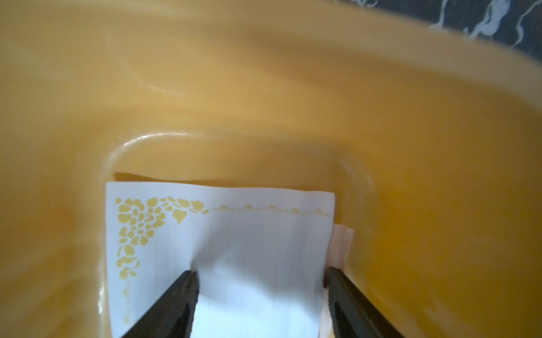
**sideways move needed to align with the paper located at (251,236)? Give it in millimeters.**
left 6

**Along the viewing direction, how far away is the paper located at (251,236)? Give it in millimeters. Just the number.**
88

